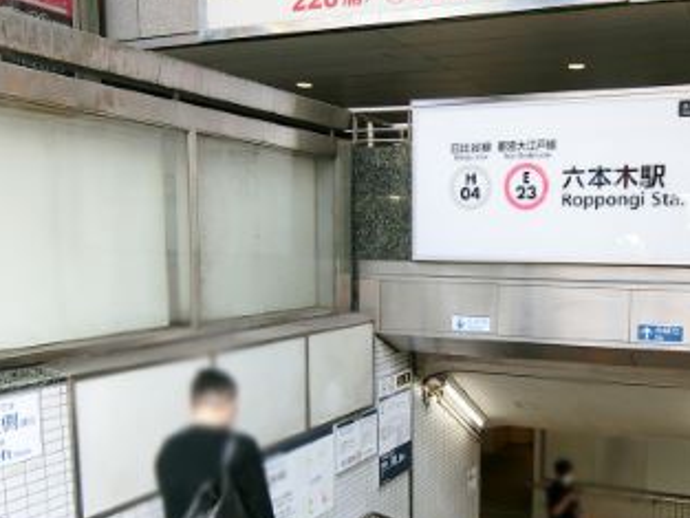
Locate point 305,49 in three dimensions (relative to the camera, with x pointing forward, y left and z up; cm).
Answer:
(791, 33, 195)

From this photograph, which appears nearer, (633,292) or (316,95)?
(633,292)

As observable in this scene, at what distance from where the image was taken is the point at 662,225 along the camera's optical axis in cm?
495

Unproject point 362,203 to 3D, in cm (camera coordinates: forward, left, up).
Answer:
(606, -15, 40)

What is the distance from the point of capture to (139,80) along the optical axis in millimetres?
4223

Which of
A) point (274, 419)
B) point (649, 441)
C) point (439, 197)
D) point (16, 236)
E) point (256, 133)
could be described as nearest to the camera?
point (274, 419)

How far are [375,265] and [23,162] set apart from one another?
9.26 ft

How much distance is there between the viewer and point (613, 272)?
5143mm

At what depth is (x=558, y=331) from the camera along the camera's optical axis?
5332mm

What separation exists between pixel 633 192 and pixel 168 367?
5055mm

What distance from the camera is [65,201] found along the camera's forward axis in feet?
8.17

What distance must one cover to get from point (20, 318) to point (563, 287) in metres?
3.34

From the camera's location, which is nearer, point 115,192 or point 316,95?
point 115,192

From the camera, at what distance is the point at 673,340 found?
500 cm

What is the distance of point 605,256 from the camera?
5.11 m

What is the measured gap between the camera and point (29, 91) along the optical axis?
12.0 feet

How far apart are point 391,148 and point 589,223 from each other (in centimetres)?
163

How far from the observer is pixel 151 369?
390 mm

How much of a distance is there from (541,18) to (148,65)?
3463 millimetres

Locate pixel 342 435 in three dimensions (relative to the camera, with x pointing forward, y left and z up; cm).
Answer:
(485, 1, -109)

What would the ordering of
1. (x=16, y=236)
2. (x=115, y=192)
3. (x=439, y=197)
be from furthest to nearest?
(x=439, y=197), (x=16, y=236), (x=115, y=192)

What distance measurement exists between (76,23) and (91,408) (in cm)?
851
